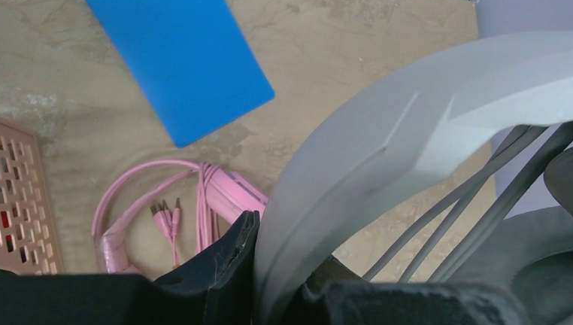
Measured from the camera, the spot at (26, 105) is 37.4 cm away.
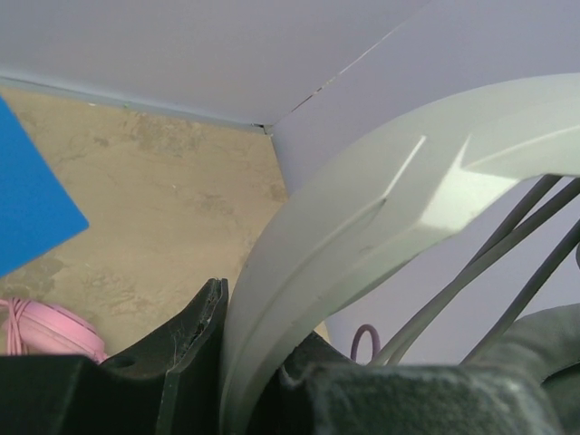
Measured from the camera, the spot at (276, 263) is 7.8 cm away.
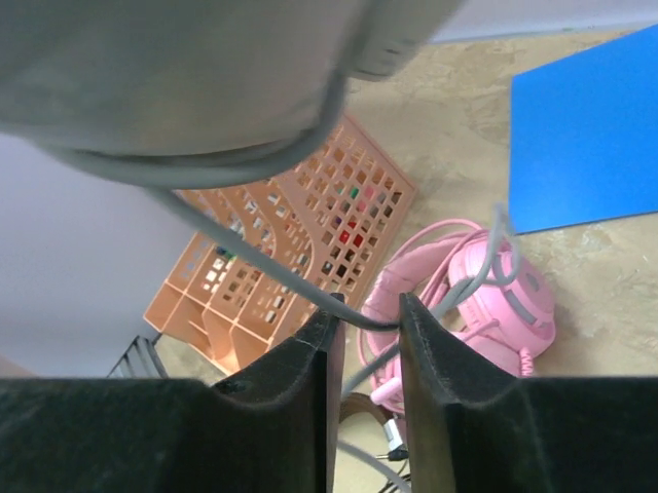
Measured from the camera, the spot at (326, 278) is 50.7 cm away.
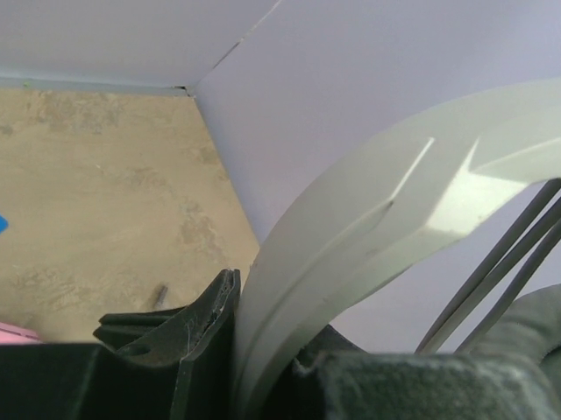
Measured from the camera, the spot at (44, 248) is 51.8 cm away.
